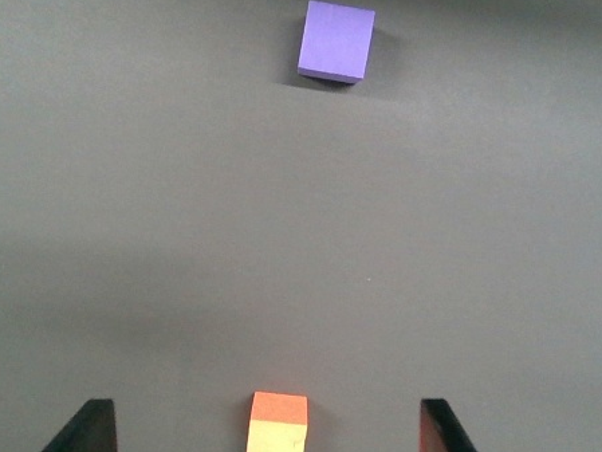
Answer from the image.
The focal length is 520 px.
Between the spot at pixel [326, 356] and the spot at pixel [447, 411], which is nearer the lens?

the spot at pixel [447, 411]

